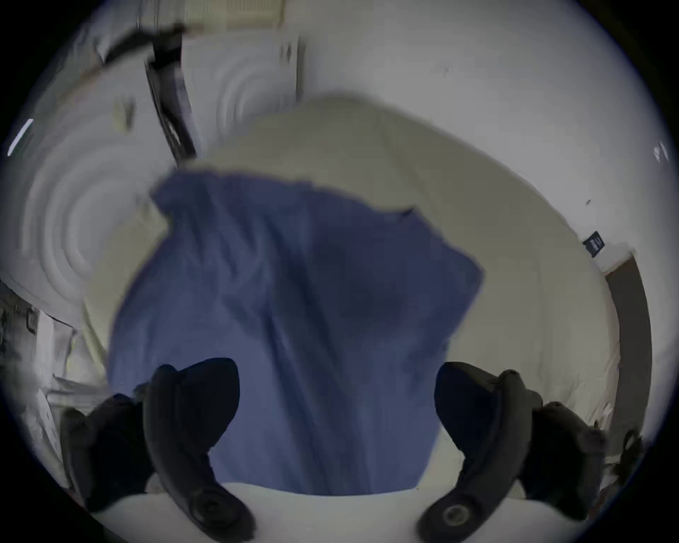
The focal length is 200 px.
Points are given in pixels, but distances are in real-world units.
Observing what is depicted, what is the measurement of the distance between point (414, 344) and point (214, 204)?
1.070 feet

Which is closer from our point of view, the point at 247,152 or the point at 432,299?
the point at 432,299

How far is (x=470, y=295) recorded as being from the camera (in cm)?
23.4

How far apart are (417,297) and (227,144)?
0.44 m

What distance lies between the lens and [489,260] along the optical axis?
0.867 ft

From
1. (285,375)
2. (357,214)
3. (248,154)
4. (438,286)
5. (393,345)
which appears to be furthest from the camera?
(248,154)

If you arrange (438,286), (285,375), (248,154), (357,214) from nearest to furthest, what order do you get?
1. (285,375)
2. (438,286)
3. (357,214)
4. (248,154)

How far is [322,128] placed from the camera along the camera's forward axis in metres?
0.35

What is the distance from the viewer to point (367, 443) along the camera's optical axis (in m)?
0.16

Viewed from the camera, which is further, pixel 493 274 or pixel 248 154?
pixel 248 154

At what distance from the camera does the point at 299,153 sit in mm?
309

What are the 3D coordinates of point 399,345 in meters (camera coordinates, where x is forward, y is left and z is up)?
(0.201, -0.064, -0.078)

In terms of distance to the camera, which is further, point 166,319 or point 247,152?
point 247,152

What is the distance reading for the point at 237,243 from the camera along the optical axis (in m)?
0.23

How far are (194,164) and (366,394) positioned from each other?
1.540 ft

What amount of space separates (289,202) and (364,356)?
8.52 inches

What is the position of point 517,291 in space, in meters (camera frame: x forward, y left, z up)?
(0.249, -0.297, -0.031)

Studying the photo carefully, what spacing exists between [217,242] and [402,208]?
261 millimetres

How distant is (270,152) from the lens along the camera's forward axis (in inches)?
12.06

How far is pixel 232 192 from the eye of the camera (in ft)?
0.85

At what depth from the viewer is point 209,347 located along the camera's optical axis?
0.599ft

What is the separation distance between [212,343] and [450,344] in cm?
27.4

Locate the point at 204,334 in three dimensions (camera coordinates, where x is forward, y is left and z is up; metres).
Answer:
(0.186, 0.153, -0.071)
